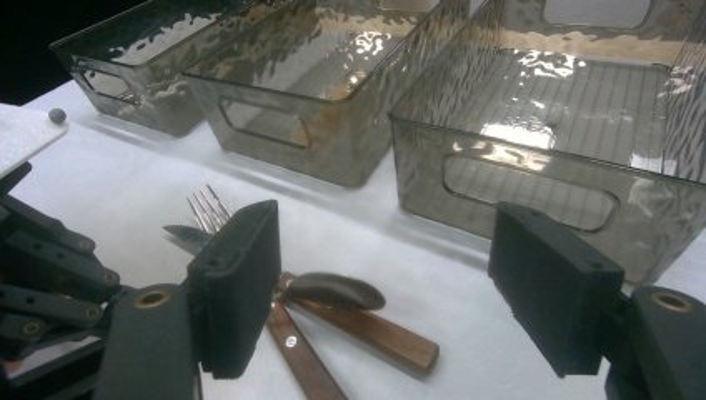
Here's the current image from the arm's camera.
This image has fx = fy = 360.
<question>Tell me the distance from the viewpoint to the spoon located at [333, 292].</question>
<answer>~192 mm</answer>
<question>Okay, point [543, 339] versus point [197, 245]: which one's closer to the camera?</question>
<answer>point [543, 339]</answer>
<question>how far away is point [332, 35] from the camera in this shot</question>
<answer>~433 mm</answer>
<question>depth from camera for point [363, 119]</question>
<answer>~242 mm</answer>
